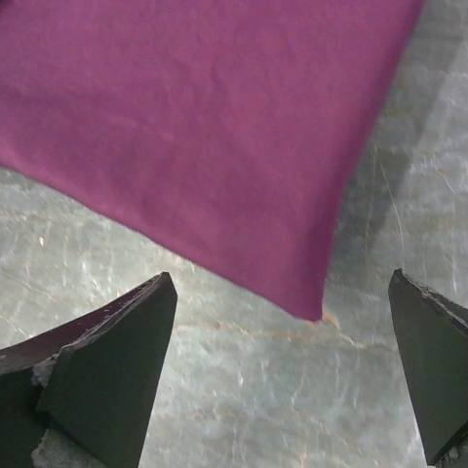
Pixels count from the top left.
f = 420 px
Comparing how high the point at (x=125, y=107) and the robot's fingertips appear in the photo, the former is higher.
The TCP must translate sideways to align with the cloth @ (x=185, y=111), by 2.1 inches to the left.
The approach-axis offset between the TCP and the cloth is 4.8 inches.
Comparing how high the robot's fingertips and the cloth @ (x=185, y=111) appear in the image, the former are lower.
